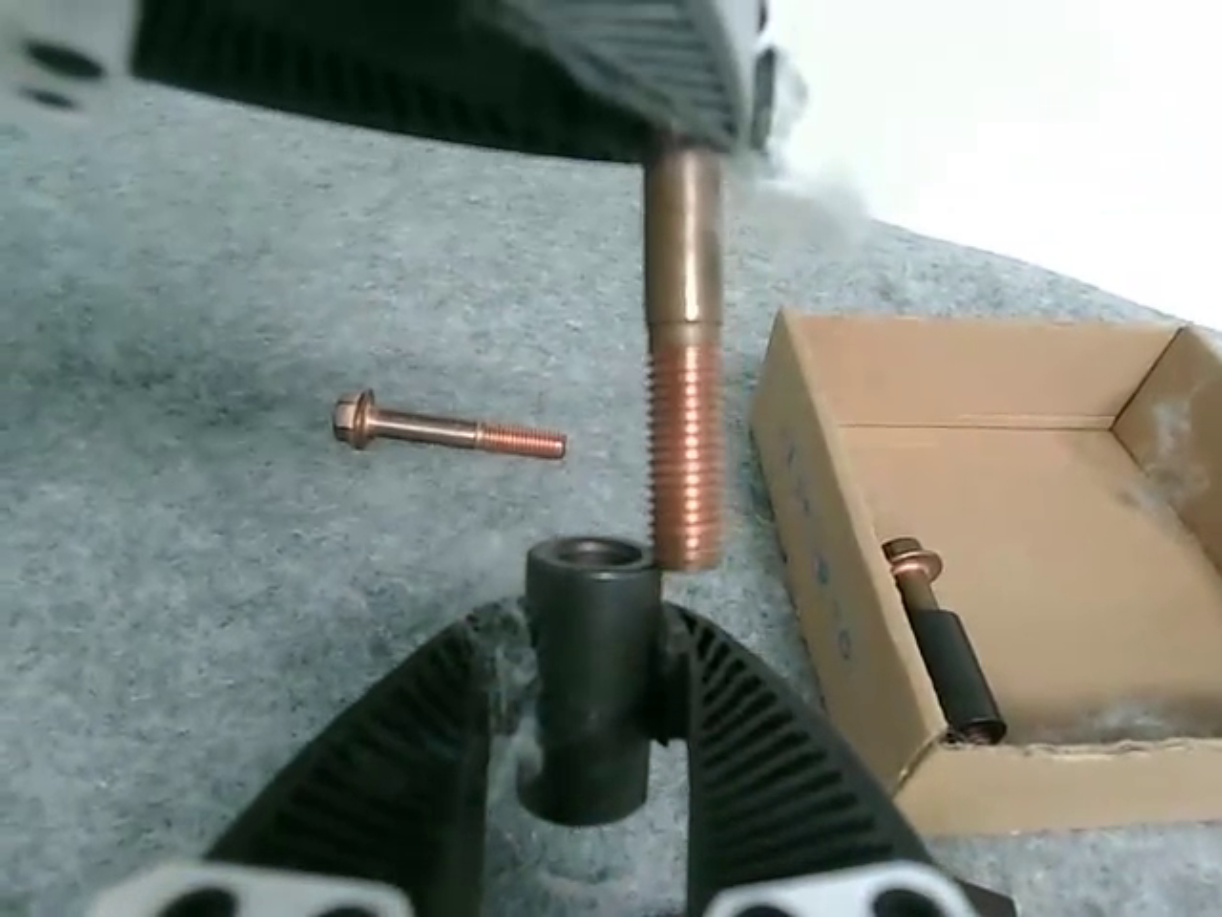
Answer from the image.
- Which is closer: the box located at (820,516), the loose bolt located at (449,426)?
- the box
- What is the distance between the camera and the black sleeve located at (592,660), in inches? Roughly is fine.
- about 4 in
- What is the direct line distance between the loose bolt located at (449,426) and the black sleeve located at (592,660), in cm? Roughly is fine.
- about 19 cm
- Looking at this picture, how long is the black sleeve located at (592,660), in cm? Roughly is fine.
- about 4 cm
